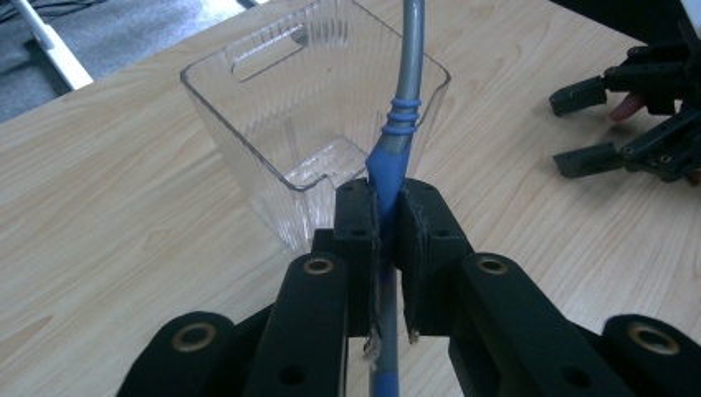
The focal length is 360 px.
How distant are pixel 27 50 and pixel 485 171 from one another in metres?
1.709

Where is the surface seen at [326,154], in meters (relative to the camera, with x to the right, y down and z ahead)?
(-0.020, -0.036, 0.297)

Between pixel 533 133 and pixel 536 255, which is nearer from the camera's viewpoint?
pixel 536 255

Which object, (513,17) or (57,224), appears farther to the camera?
(513,17)

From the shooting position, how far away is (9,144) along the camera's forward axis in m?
0.296

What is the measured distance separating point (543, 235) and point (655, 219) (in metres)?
0.092

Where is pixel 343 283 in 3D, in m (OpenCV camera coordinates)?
(-0.001, 0.016, 0.068)

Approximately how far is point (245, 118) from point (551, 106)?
0.278 m

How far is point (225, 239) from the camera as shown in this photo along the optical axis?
0.831ft

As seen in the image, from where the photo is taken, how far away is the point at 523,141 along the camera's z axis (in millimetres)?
308

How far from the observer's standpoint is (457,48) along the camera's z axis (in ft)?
1.231

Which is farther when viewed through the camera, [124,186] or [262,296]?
[124,186]

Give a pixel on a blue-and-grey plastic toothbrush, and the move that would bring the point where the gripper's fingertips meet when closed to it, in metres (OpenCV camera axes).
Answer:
(402,106), offset (0.004, -0.032, -0.017)

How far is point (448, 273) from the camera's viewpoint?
0.079m

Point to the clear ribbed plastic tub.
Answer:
(248, 106)

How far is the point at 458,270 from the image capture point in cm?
7.4

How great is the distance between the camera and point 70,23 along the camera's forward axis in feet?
4.504

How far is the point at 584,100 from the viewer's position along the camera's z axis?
0.304 metres

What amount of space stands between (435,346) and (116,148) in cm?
29.0
